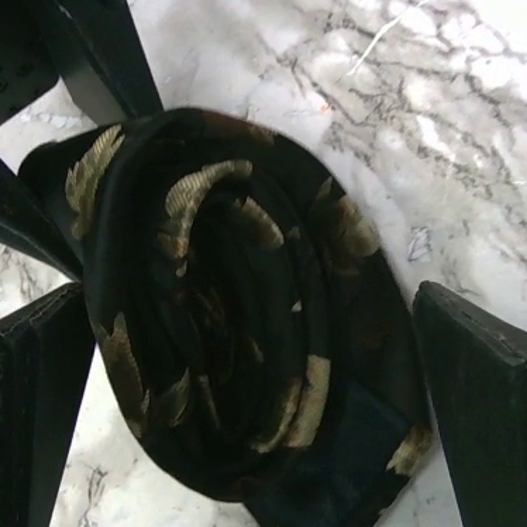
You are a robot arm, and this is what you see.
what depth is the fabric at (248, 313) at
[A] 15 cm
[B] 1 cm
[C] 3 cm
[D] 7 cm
[A] 15 cm

